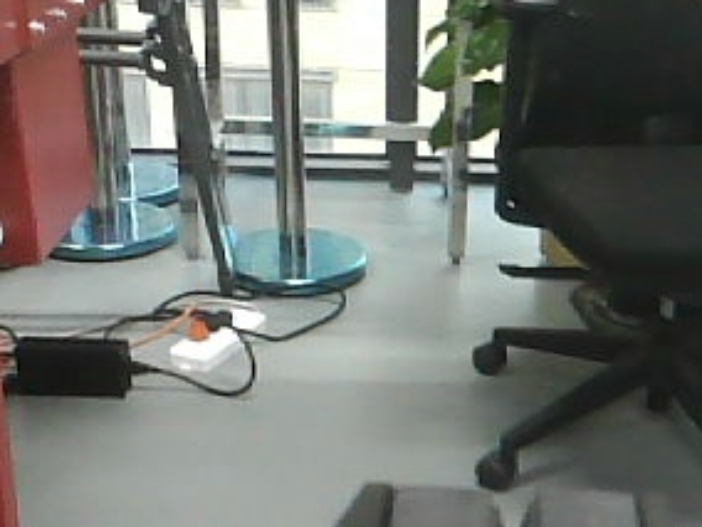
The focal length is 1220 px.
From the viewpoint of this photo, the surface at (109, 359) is 6.6 ft away.
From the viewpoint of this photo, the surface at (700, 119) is 6.4 ft away.
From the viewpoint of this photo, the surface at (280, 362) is 7.0 ft away.
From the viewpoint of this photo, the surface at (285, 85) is 7.6 ft away.
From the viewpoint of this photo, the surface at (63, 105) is 5.0 ft away.
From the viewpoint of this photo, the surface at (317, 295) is 7.9 ft away.
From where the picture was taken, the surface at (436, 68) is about 8.1 ft away.
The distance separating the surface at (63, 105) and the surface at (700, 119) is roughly 3.3 ft.
